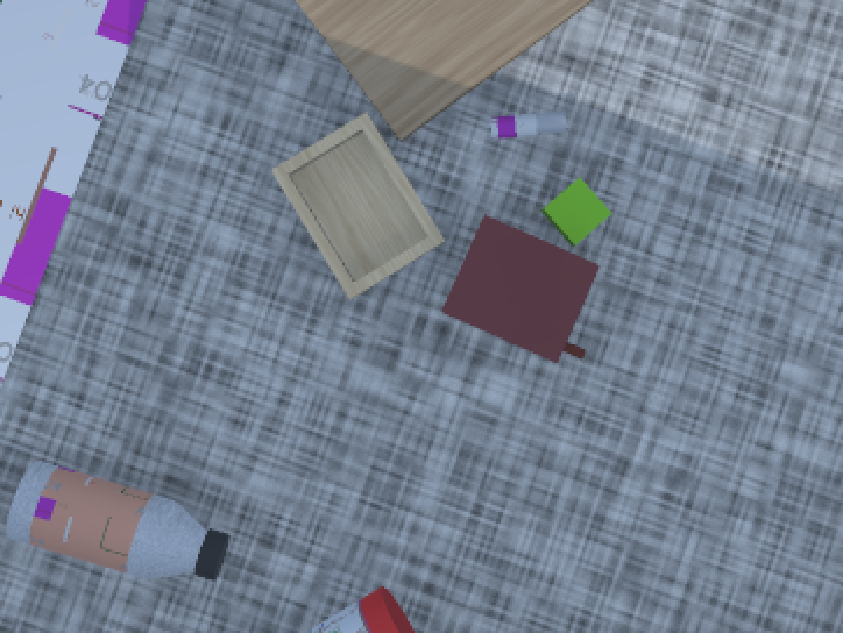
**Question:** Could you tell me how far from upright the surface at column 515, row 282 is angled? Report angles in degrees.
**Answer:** Approx. 90 deg

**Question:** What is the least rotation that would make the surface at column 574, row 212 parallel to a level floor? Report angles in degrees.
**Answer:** Approx. 0 deg

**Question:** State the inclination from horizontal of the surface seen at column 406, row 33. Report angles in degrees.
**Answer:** Approx. 0 deg

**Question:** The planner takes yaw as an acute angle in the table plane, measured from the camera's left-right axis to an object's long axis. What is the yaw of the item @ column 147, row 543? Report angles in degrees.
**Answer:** Approx. 16 deg

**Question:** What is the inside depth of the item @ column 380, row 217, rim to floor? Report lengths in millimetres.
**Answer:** Approx. 16 millimeters

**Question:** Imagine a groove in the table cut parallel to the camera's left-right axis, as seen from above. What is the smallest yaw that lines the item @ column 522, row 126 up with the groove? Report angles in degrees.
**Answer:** Approx. 6 deg

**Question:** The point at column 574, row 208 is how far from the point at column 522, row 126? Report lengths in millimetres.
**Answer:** Approx. 65 millimeters

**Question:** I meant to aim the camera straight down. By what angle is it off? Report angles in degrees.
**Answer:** Approx. 3 deg

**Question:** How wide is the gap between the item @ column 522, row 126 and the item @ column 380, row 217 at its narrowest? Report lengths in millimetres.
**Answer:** Approx. 60 millimeters

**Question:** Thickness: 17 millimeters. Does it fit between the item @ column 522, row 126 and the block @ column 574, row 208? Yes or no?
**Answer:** Yes

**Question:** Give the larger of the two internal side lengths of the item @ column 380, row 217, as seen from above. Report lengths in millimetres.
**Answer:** Approx. 82 millimeters

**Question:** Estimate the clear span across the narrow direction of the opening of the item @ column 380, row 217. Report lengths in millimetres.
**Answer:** Approx. 56 millimeters

